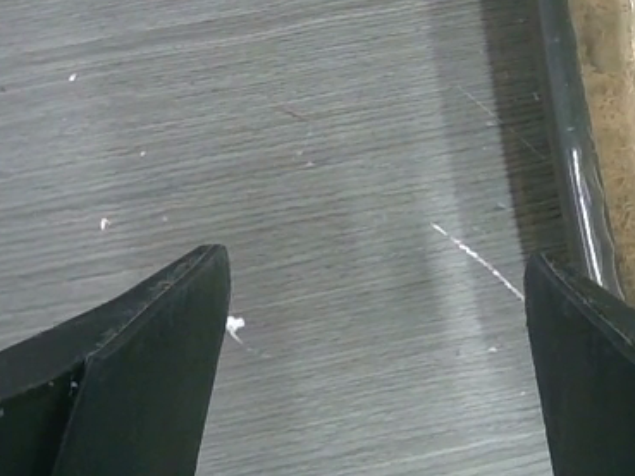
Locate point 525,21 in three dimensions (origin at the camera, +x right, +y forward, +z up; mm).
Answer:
(93, 287, 97)

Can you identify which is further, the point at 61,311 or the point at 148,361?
the point at 61,311

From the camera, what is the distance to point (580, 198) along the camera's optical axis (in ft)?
0.73

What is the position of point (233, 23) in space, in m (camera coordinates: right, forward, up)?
(-0.037, 0.294, 0.094)

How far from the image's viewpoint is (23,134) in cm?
29.8

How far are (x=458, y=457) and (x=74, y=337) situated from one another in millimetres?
229

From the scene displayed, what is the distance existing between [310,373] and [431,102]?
0.420 ft

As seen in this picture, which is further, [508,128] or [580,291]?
[508,128]

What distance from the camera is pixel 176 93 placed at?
0.29 metres

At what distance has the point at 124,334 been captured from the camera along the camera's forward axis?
97 mm

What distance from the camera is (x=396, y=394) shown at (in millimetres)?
290

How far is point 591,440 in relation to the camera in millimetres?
101

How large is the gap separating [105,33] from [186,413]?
0.22m

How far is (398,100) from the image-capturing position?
0.29 meters

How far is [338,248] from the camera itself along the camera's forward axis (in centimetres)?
29.1

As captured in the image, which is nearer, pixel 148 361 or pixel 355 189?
pixel 148 361

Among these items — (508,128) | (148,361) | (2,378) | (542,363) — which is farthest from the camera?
(508,128)

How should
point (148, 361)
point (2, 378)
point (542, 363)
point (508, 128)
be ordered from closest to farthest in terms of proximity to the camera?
point (2, 378) < point (148, 361) < point (542, 363) < point (508, 128)

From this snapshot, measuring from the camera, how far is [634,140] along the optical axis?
8.05 inches

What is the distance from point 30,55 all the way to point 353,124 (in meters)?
0.14

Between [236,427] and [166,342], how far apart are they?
0.20m

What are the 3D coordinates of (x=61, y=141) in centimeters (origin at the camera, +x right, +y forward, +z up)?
(-10.9, 29.7, 4.2)

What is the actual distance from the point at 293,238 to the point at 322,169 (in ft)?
0.11
